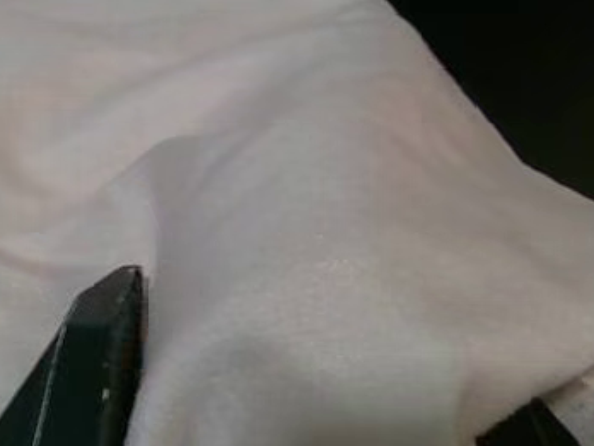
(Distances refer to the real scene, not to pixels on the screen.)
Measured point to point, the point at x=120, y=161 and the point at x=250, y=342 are 0.07 metres apart.
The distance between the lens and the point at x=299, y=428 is 0.07 metres.
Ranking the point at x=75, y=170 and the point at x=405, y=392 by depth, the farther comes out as the point at x=75, y=170.
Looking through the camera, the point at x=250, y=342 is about 0.07 metres away.
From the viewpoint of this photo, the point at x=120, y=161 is 0.13 metres away.
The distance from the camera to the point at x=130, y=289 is 0.09 metres.
